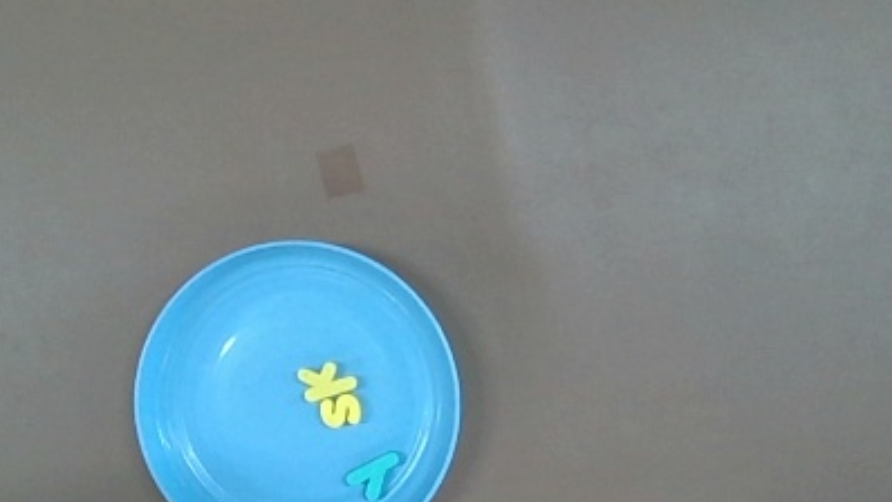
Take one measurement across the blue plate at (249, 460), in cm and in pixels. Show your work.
Real span ≈ 19.8 cm
Opposite edges: (135, 404), (460, 404)
Span in the image = 460 - 135 = 325 px
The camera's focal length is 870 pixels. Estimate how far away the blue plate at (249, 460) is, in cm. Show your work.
Depth = focal length × real span / span in the image = 870 × 19.8 / 325 = 53.0 cm
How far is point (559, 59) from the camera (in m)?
0.525
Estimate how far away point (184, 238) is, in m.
0.548
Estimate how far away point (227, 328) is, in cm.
54.1
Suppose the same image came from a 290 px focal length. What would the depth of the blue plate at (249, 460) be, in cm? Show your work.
Depth = focal length × real span / span in the image = 290 × 19.8 / 325 = 17.7 cm
